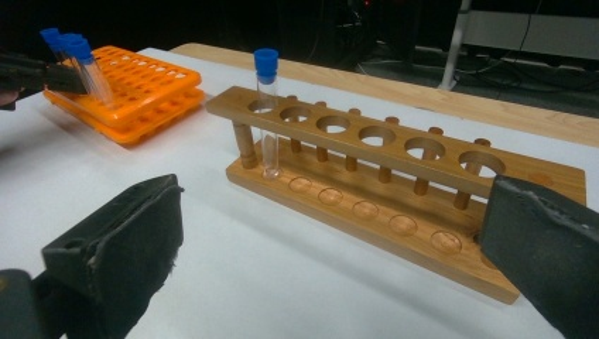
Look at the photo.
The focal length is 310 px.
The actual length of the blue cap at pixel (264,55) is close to 23 mm.
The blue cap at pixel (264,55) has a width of 15 mm.
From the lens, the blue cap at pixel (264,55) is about 201 mm away.
